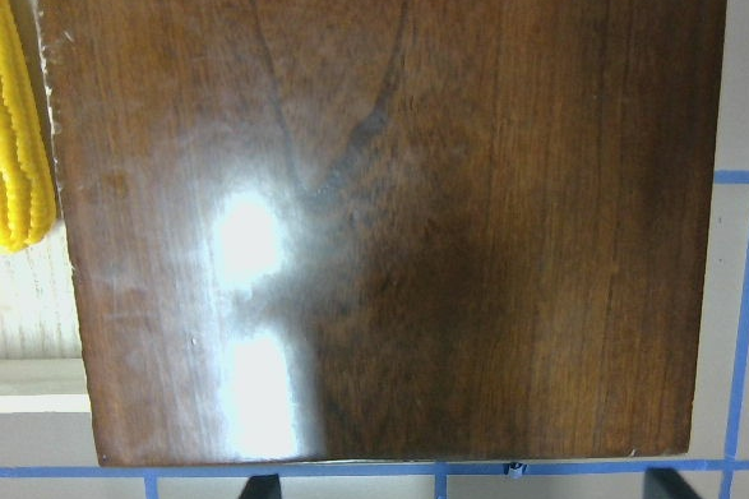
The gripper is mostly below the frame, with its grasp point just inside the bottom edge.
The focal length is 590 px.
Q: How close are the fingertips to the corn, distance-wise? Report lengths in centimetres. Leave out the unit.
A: 25.7
